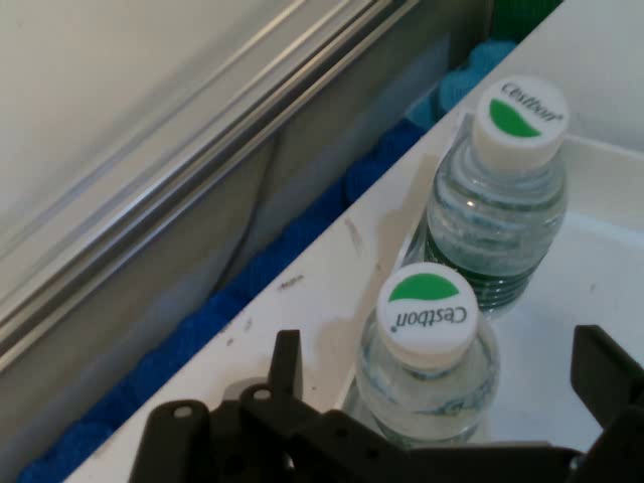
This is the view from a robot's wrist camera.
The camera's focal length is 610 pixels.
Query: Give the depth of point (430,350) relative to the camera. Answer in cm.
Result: About 18.1 centimetres from the camera.
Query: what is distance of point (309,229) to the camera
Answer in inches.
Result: 25.0 inches, roughly.
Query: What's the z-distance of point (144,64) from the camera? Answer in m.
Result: 0.413 metres.
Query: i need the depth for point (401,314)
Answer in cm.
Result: I'd say 18.3 centimetres.
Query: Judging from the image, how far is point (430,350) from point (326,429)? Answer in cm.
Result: Around 8.0 centimetres, point to point.
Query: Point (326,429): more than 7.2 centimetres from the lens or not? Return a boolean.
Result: True
